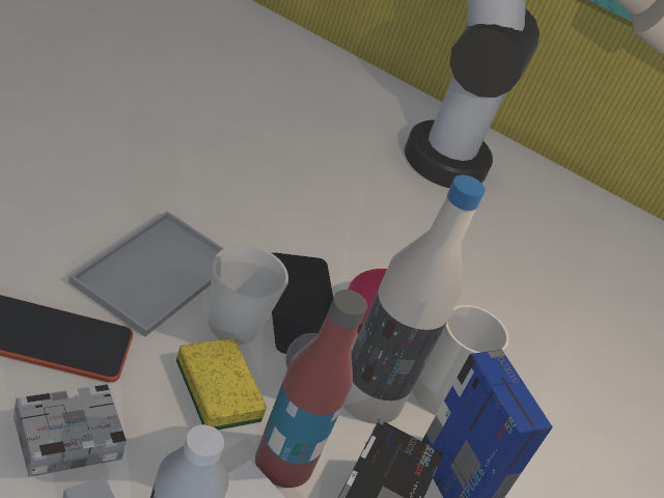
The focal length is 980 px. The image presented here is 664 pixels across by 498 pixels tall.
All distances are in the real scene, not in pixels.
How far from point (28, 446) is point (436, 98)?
94.6cm

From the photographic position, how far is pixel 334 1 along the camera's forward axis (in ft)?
5.247

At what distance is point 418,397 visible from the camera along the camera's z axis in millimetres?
1088

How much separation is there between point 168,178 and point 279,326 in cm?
27.7

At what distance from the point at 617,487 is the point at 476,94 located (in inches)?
21.33

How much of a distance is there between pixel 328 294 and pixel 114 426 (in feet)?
1.117

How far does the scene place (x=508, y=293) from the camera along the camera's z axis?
50.32 inches

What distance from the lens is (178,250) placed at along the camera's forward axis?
1158 millimetres

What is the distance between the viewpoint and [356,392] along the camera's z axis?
3.379 feet

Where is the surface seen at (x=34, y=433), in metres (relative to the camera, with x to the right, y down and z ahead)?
(-0.270, 0.167, 0.886)

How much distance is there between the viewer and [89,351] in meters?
1.002

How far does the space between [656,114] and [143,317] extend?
82.1cm

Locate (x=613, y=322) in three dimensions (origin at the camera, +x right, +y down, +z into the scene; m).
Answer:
(0.369, 0.096, 1.294)

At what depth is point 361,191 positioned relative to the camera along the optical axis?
53.26 inches

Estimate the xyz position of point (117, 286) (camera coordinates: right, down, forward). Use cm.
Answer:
(-23.8, 4.2, 108.7)

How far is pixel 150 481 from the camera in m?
0.919

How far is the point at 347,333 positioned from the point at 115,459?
0.868 ft

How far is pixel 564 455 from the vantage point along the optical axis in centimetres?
109.3
